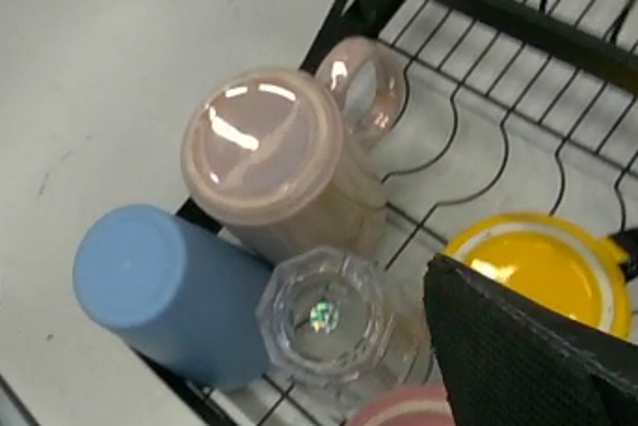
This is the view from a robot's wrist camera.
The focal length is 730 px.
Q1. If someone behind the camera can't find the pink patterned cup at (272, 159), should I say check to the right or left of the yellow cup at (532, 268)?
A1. left

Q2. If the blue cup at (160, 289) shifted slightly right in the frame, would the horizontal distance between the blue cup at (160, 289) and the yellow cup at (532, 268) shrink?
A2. yes

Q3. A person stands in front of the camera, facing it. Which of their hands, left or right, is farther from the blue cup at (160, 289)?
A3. left

